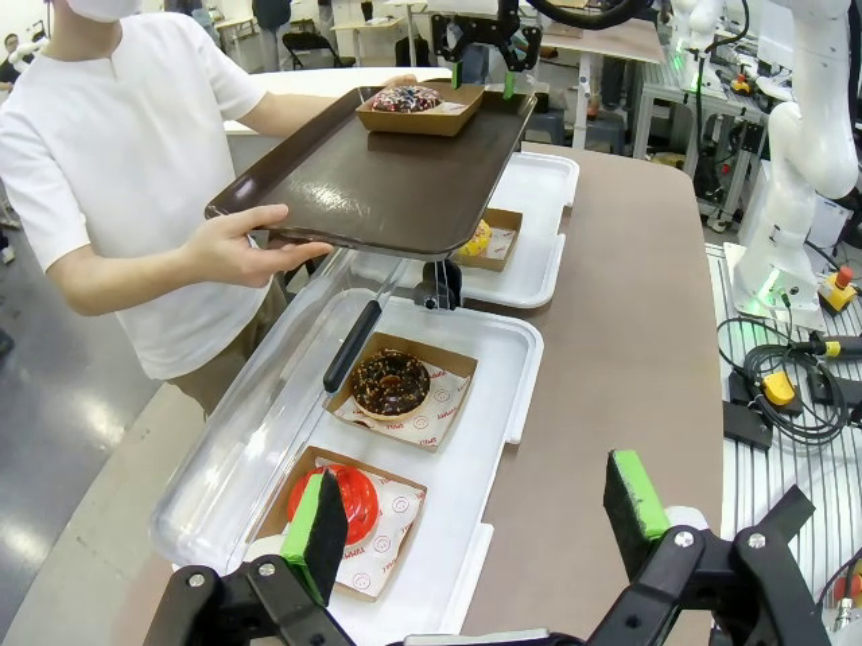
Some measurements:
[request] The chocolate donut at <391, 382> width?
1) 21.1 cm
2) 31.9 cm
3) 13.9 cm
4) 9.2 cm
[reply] 4
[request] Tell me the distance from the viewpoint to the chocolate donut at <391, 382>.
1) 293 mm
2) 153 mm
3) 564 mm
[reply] 3
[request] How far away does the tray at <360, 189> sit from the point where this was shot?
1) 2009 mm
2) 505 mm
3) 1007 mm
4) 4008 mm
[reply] 2
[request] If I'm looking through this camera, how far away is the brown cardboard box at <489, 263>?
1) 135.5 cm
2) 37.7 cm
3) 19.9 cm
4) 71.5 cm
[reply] 4
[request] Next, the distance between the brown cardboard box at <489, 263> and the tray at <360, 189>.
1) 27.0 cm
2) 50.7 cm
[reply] 1
